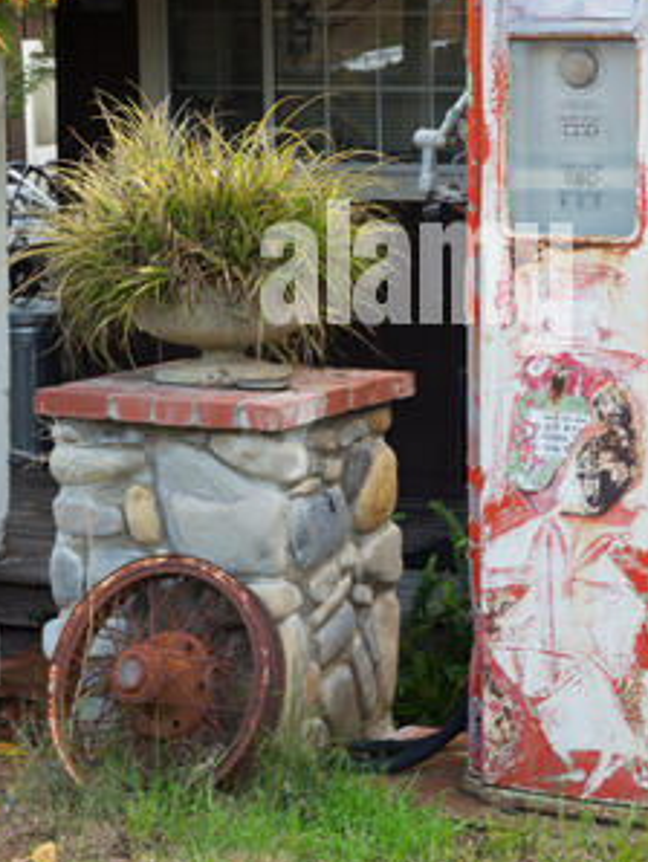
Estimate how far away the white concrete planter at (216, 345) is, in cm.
508.6
